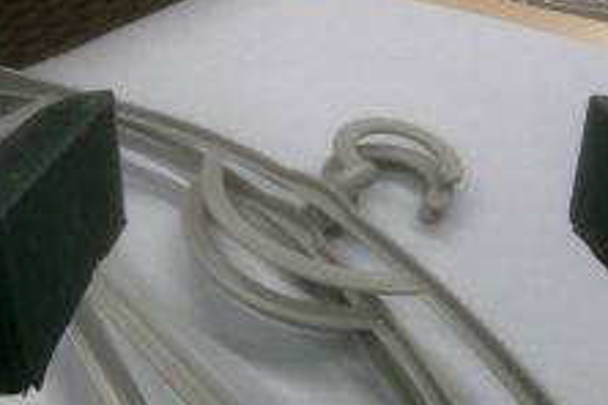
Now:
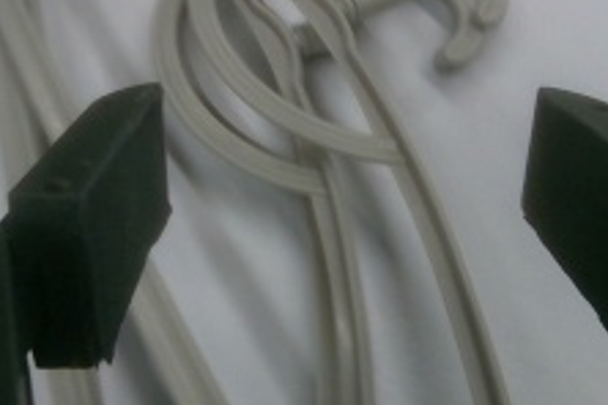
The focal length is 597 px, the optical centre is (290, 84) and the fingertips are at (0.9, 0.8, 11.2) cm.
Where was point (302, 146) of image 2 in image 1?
[348, 296]
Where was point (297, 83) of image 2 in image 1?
[324, 245]
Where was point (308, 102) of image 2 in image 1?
[337, 260]
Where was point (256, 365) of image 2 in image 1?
out of view
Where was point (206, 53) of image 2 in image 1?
[235, 241]
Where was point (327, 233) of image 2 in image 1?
[401, 356]
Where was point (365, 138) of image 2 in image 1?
[389, 276]
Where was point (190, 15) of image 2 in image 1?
[211, 212]
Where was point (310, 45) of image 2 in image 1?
[321, 218]
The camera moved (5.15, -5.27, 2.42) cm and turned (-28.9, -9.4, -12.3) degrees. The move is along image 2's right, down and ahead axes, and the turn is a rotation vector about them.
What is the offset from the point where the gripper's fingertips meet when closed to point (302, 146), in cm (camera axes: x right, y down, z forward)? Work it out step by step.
Same point in image 1: (348, 296)
Lens distortion: small
Without the rotation = (348, 296) rotated by (28.9, 9.4, 12.3) degrees = (431, 7)
Disparity in y = 7 − 146 = -139 px
Pixels from centre = 7 − 84 = -77 px
Depth = (focal length × move down − pixels from centre × move ahead) ÷ disparity = (597 × (-5.27) − (-77) × 2.42) ÷ (-139) = (-3146.19 − (-186.34)) ÷ (-139) = -2959.85 ÷ (-139) = 21.3 cm
Right of the camera = (x − centre x) × depth ÷ focal length = (302 − 290) × 21.3 ÷ 597 = 0.4 cm
Down from the camera = (y − centre y) × depth ÷ focal length = (146 − 84) × 21.3 ÷ 597 = 2.2 cm
From the fingertips = (right, down, depth) − fingertips = (0.4, 2.2, 21.3) − (0.9, 0.8, 11.2) = (-0.5, 1.4, 10.1) cm
Between the fingers? no
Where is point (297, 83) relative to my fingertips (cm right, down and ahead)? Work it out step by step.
Same point in image 1: (324, 245)
Lens distortion: small
Without the rotation = (324, 245) rotated by (28.9, 9.4, 12.3) degrees = (422, -46)
Disparity in y = -46 − 83 = -129 px
Pixels from centre = -46 − 84 = -130 px
Depth = (focal length × move down − pixels from centre × move ahead) ÷ disparity = (597 × (-5.27) − (-130) × 2.42) ÷ (-129) = (-3146.19 − (-314.6)) ÷ (-129) = -2831.59 ÷ (-129) = 22.0 cm
Right of the camera = (x − centre x) × depth ÷ focal length = (297 − 290) × 22.0 ÷ 597 = 0.3 cm
Down from the camera = (y − centre y) × depth ÷ focal length = (83 − 84) × 22.0 ÷ 597 = 0.0 cm
From the fingertips = (right, down, depth) − fingertips = (0.3, 0.0, 22.0) − (0.9, 0.8, 11.2) = (-0.6, -0.8, 10.8) cm
Between the fingers? no
